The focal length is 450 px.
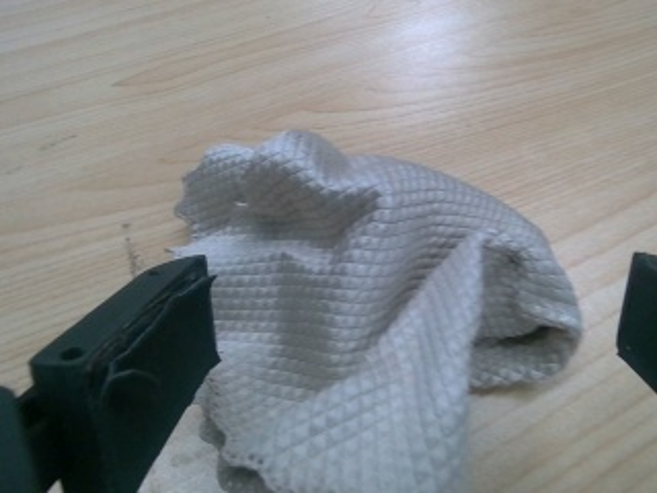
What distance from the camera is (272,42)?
214 millimetres

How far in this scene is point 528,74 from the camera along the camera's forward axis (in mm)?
193

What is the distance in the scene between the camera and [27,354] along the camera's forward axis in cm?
14.0

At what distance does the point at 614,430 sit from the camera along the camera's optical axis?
0.380 feet

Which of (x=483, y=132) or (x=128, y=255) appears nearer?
(x=128, y=255)

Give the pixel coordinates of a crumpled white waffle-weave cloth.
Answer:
(376, 309)

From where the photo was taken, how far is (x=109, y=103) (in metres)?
0.20

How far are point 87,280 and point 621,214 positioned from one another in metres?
0.18

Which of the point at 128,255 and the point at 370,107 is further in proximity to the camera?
the point at 370,107

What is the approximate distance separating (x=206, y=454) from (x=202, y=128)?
124 mm

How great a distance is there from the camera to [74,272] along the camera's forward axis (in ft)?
0.50

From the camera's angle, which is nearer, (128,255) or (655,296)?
(655,296)

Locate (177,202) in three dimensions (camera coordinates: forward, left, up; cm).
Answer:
(16.6, 5.4, 1.6)

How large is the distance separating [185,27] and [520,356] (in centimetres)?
21.1

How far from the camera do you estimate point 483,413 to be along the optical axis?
121mm

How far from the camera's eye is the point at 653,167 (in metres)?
0.16

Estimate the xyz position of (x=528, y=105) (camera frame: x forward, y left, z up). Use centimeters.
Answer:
(18.3, -8.6, 6.0)

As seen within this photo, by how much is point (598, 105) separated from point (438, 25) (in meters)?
0.09
